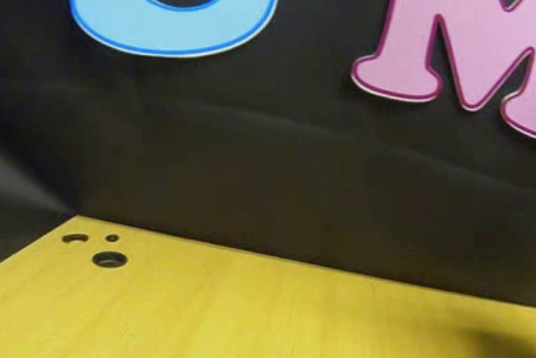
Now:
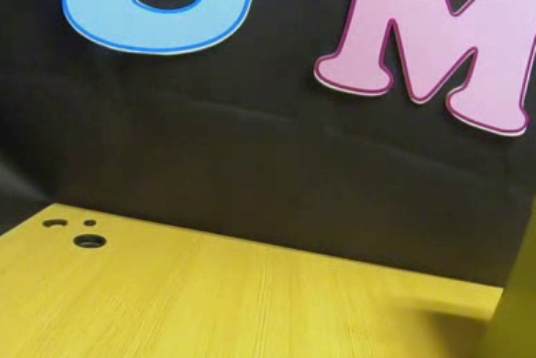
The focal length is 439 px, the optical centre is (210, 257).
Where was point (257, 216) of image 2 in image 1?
[292, 233]
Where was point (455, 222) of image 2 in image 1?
[507, 241]
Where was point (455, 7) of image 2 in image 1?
[508, 1]
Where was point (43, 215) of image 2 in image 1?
[63, 229]
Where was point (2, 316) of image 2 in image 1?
[8, 345]
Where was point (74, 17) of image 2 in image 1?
[85, 18]
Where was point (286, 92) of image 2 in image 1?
[322, 98]
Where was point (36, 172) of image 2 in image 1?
[57, 184]
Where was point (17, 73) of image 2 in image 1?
[30, 80]
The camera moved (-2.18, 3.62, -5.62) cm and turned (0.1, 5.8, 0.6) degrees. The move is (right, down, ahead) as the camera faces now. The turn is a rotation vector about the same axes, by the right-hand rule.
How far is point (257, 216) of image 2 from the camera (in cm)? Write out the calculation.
Match in image 1: (292, 233)
Lens distortion: too large to triangulate
Estimated depth ≈ 73.8 cm
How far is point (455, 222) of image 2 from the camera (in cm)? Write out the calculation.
Match in image 1: (507, 241)
Lens distortion: too large to triangulate
Estimated depth ≈ 65.1 cm
